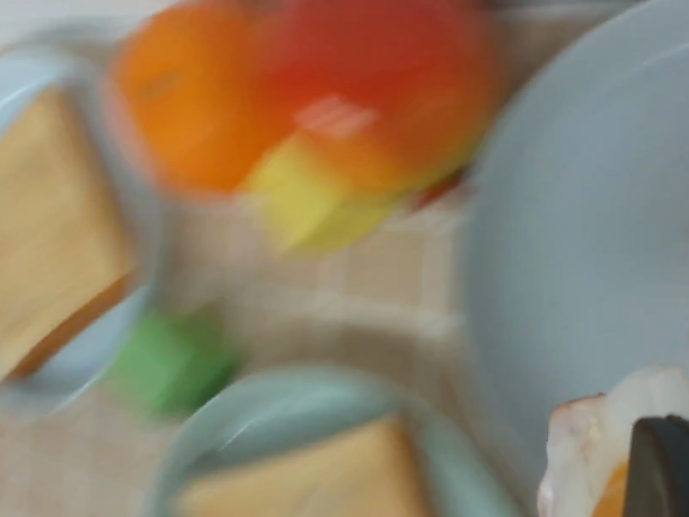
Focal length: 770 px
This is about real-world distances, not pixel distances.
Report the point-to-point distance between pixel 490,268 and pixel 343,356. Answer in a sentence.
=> The actual distance between pixel 490,268 and pixel 343,356 is close to 7.7 cm.
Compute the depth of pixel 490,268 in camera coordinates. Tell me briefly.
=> The depth of pixel 490,268 is 26.8 cm.
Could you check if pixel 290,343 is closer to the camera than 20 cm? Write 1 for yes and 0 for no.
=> 0
